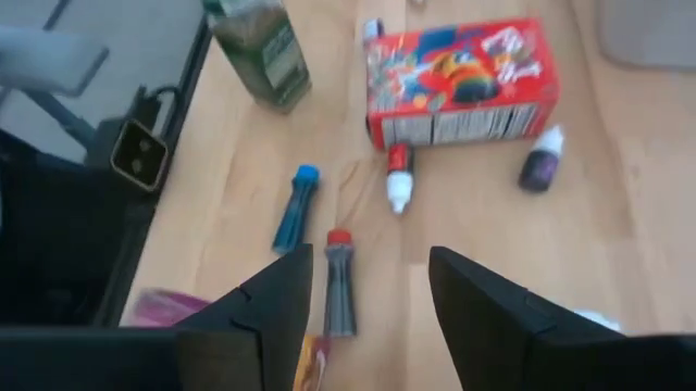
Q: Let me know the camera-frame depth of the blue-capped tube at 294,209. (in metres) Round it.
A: 0.24 m.
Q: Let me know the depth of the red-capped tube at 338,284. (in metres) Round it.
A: 0.22 m.
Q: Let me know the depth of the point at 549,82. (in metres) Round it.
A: 0.22 m.
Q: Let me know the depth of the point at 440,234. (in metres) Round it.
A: 0.23 m.
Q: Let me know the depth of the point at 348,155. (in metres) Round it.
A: 0.27 m.
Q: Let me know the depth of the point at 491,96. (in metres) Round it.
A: 0.22 m.
